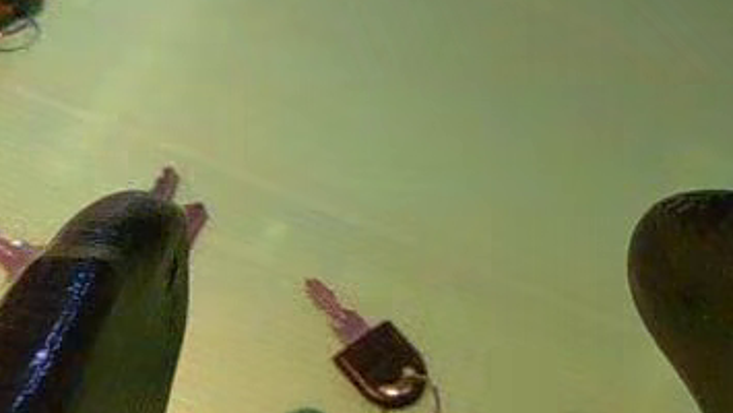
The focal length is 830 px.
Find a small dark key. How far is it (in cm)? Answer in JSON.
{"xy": [380, 360], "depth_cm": 22.1}
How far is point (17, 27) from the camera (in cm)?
26.5
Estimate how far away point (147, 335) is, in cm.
8.4
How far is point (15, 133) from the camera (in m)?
0.245
